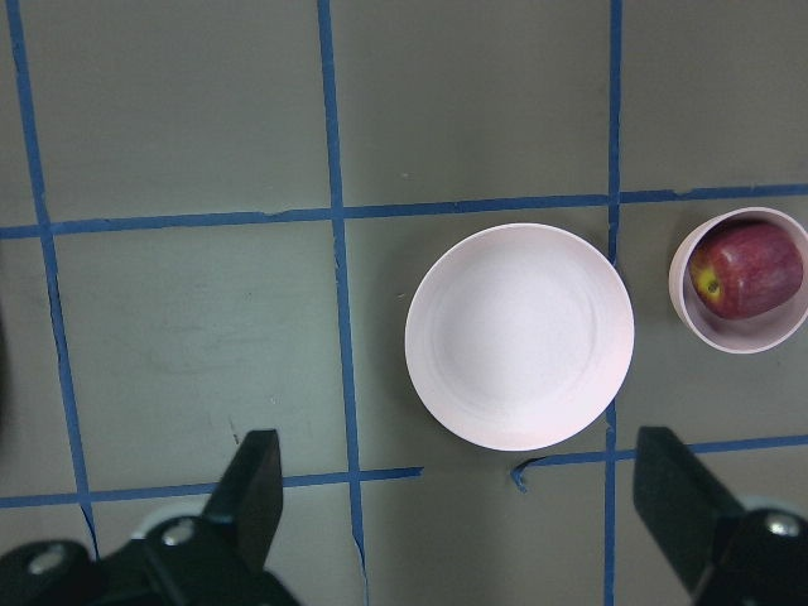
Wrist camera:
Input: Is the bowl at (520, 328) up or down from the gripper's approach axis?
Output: Down.
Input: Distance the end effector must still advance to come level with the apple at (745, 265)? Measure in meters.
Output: 0.316 meters.
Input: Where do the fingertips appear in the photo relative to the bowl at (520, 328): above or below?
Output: Below.
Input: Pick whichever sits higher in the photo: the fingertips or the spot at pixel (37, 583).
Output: The fingertips.
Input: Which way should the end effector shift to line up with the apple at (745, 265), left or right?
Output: Right.
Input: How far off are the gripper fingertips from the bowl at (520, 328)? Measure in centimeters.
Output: 37.4 centimeters.
